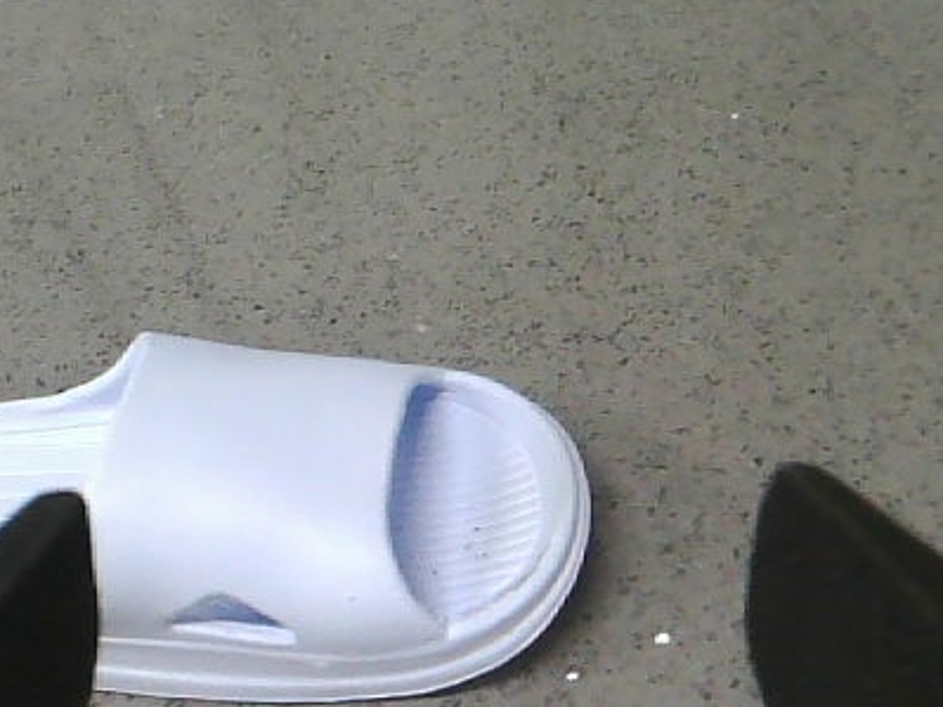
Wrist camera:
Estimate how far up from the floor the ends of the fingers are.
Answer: about 17.3cm
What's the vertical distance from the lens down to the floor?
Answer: about 27.2cm
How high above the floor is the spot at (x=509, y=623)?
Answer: about 2.3cm
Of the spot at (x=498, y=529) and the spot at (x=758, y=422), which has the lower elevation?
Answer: the spot at (x=758, y=422)
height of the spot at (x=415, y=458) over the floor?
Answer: about 2.7cm
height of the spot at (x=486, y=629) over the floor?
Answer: about 2.4cm
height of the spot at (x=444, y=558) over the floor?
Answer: about 2.3cm
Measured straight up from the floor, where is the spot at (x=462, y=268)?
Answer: about 0.0cm
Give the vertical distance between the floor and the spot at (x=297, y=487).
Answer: about 4.6cm
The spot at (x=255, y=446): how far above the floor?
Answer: about 5.0cm
